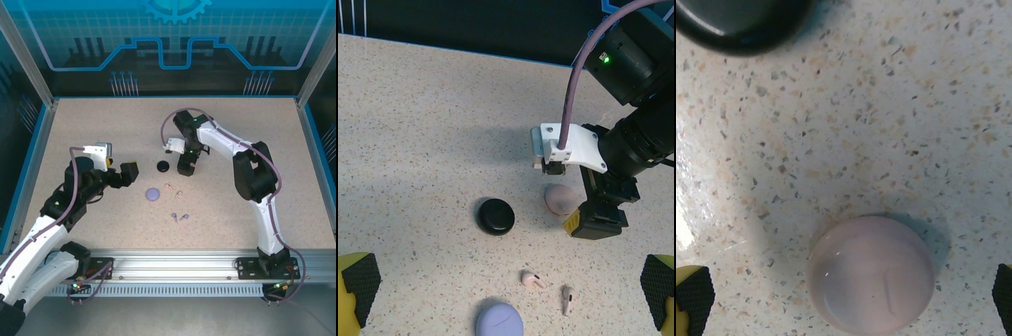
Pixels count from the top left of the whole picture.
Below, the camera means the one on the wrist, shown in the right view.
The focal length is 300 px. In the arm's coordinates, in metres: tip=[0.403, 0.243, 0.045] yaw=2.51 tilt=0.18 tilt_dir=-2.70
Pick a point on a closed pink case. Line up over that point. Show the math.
Closed pink case: pixel (871, 275)
Going straight down, the gripper lands at: (848, 254)
Gap right in the picture ~ 0.008 m
Gap up in the picture ~ -0.010 m
Picture right, in the arm's axes = (cos(yaw), sin(yaw)) = (cos(2.51), sin(2.51)) = (-0.807, 0.590)
Picture up, in the arm's axes = (-sin(yaw), cos(yaw)) = (-0.590, -0.807)
Move = gap right * picture right + gap up * picture up = 0.008 * (-0.807, 0.590) + (-0.010) * (-0.590, -0.807) = (-0.001, 0.013) m
Goal = tip + move = (0.403, 0.243) + (-0.001, 0.013) = (0.402, 0.256) m
Distance to move = sqrt((-0.001)**2 + 0.013**2) = 0.013 m
Already lined up (within 0.02 m)? 0.013 < 0.02, so yes
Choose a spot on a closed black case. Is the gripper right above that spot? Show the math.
Closed black case: pixel (731, 10)
Going straight down, the gripper lands at: (848, 254)
Gap right in the picture ~ -0.031 m
Gap up in the picture ~ 0.078 m
Picture right, in the arm's axes = (cos(yaw), sin(yaw)) = (cos(2.51), sin(2.51)) = (-0.807, 0.590)
Picture up, in the arm's axes = (-sin(yaw), cos(yaw)) = (-0.590, -0.807)
Move = gap right * picture right + gap up * picture up = -0.031 * (-0.807, 0.590) + 0.078 * (-0.590, -0.807) = (-0.021, -0.081) m
Goal = tip + move = (0.403, 0.243) + (-0.021, -0.081) = (0.382, 0.162) m
Distance to move = sqrt((-0.021)**2 + (-0.081)**2) = 0.084 m
Lined up (within 0.02 m)? 0.084 >= 0.02, so no
